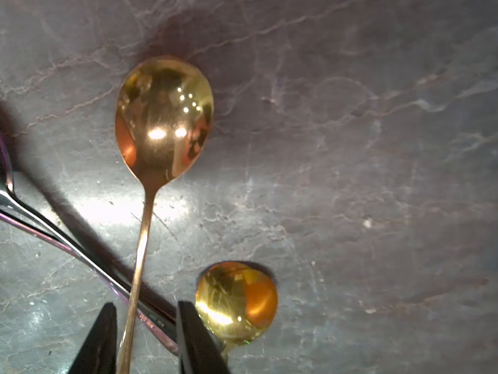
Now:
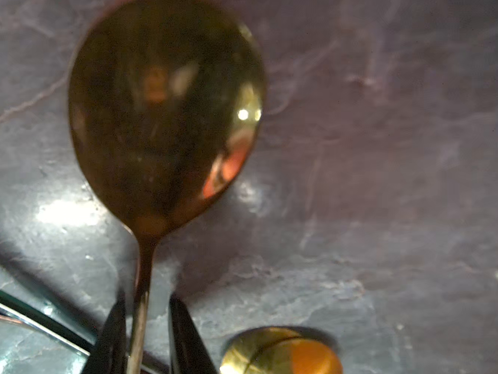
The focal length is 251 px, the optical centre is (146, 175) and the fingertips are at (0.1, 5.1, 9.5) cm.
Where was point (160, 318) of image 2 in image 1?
[155, 253]
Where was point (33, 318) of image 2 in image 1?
[73, 245]
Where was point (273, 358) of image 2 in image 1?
[231, 283]
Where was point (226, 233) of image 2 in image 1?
[199, 189]
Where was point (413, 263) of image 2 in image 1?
[313, 213]
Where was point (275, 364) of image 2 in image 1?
[230, 284]
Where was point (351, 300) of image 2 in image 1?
[279, 241]
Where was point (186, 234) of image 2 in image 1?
[174, 189]
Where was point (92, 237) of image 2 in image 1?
[115, 190]
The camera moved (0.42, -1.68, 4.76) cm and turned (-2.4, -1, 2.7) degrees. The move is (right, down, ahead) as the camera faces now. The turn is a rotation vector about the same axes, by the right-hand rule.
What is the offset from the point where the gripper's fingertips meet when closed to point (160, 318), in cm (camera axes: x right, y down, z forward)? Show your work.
Match in image 1: (155, 253)
Lens distortion: small
With the camera's turn undone = (155, 253) rotated by (2.4, 1, -2.7) degrees = (163, 241)
Disparity in y = 241 - 318 = -77 px
Pixels from centre = 241 - 175 = 66 px
Depth = (focal length · move down - pixels from centre · move ahead) / disparity = (251 · (-1.68) - 66 · 4.76) / (-77) = (-421.68 - 314.16) / (-77) = -735.84 / (-77) = 9.6 cm
Right of the camera ≈ 0.6 cm
Down from the camera ≈ 5.1 cm
From the fingertips = (right, down, depth) - fingertips = (0.6, 5.1, 9.6) - (0.1, 5.1, 9.5) = (0.5, 0.0, 0.1) cm
Between the fingers? yes
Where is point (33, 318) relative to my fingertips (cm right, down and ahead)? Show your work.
Match in image 1: (73, 245)
Lens distortion: small
With the camera's turn undone = (73, 245) rotated by (2.4, 1, -2.7) degrees = (82, 237)
Disparity in y = 237 - 318 = -81 px
Pixels from centre = 237 - 175 = 62 px
Depth = (focal length · move down - pixels from centre · move ahead) / disparity = (251 · (-1.68) - 62 · 4.76) / (-81) = (-421.68 - 295.12) / (-81) = -716.8 / (-81) = 8.8 cm
Right of the camera ≈ -4.0 cm
Down from the camera ≈ 4.7 cm
From the fingertips = (right, down, depth) - fingertips = (-4.0, 4.7, 8.8) - (0.1, 5.1, 9.5) = (-4.1, -0.4, -0.7) cm
Between the fingers? maybe
